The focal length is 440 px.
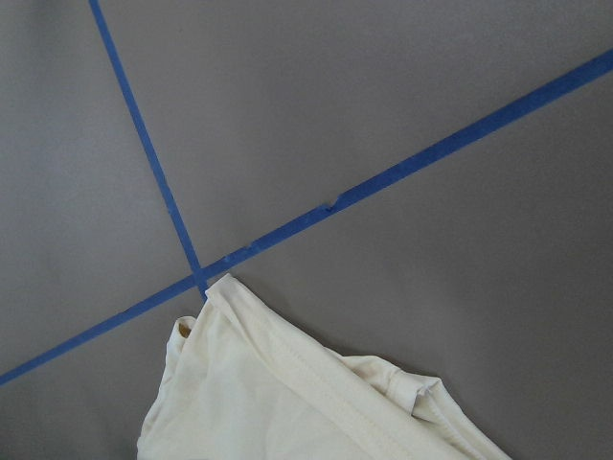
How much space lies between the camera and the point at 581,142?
0.232m

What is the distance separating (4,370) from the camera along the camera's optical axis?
1.611 feet

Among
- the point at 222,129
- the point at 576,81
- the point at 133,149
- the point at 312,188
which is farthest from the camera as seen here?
the point at 133,149

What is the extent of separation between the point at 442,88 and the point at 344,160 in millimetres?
74

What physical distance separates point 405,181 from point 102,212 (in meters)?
0.282

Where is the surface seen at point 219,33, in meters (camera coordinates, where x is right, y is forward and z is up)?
(-0.067, 0.336, 0.148)

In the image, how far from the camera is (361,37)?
285 millimetres

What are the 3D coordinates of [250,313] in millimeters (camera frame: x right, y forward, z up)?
(-42, 322, -62)

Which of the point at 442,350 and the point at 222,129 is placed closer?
the point at 442,350

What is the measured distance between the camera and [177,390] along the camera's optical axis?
0.354m

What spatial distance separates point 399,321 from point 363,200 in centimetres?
8.1

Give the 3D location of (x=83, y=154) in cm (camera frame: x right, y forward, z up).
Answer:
(-21.0, 41.4, 6.9)

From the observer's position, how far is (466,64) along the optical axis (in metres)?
0.257

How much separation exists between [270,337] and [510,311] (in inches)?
6.24

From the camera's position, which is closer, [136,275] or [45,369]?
[136,275]

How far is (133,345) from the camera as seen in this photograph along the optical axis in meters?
0.395

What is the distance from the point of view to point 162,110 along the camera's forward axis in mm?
366

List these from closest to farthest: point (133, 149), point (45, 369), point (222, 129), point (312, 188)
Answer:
point (312, 188) → point (222, 129) → point (133, 149) → point (45, 369)

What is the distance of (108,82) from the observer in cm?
39.4

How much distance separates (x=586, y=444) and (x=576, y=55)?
208mm

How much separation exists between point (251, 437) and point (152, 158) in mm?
238

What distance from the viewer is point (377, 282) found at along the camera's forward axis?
0.288m
